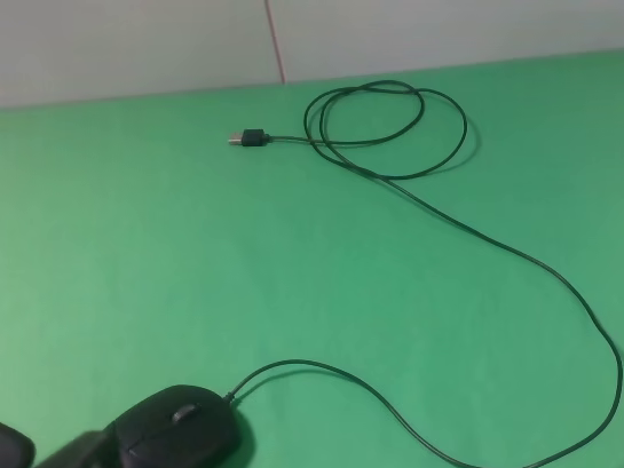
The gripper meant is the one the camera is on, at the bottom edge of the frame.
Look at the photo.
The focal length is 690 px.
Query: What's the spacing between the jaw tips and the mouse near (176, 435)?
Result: About 11.5 in from the mouse near (176, 435).
